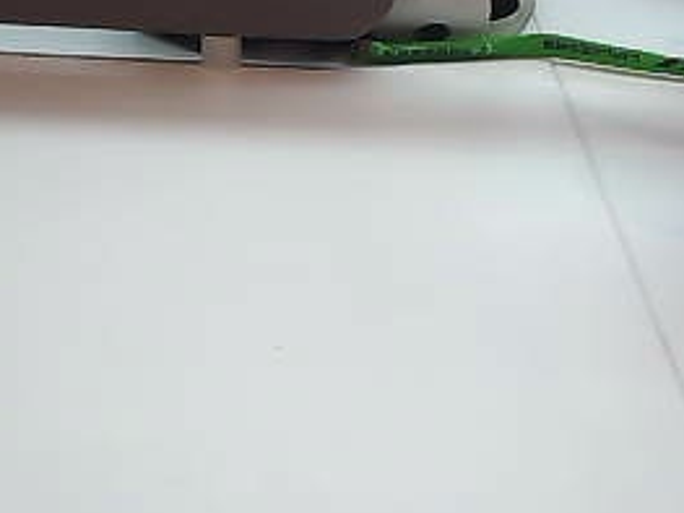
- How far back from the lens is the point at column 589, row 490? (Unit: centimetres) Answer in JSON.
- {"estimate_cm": 36.8}
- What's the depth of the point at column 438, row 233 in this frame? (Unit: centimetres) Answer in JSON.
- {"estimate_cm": 52.0}
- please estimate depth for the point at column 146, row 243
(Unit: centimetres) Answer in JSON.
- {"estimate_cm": 49.8}
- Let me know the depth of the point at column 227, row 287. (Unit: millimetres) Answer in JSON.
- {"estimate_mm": 468}
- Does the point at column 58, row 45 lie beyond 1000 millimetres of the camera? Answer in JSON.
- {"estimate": false}
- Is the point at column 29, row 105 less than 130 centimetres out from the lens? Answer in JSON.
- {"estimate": true}
